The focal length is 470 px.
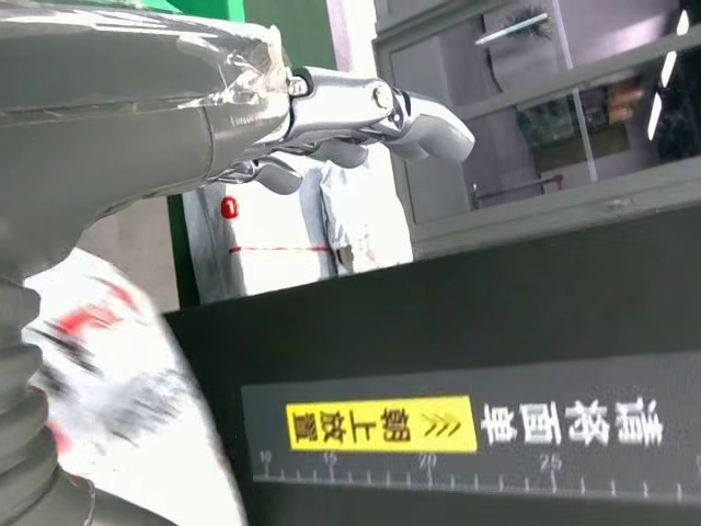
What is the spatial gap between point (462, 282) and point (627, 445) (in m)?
0.081

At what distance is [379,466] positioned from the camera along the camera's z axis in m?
0.209

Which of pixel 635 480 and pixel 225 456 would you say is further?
pixel 225 456

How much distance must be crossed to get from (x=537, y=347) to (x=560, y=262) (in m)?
0.033

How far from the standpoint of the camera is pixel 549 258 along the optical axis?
0.177 metres

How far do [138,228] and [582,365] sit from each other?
28.1 cm

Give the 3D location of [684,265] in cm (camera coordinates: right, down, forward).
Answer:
(11.1, 0.1, 15.6)

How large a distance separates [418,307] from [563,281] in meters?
0.058

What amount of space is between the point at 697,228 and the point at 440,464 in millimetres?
129

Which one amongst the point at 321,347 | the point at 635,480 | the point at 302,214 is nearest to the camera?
the point at 635,480

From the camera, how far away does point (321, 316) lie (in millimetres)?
225

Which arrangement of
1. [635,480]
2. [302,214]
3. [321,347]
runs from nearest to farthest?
1. [635,480]
2. [321,347]
3. [302,214]

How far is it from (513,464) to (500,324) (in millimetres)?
53

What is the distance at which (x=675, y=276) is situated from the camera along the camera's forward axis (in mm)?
157

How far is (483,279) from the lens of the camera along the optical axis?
7.42 inches

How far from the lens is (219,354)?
257 mm

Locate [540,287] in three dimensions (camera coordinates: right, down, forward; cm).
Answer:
(7.2, 0.9, 17.8)

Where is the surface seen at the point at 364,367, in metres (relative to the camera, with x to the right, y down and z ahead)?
(0.006, 0.047, 0.214)

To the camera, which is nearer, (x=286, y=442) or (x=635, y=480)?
(x=635, y=480)

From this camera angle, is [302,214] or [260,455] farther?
[302,214]

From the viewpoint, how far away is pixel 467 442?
0.190 meters

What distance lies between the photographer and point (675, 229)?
0.157 meters

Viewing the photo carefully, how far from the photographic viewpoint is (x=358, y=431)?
0.214m
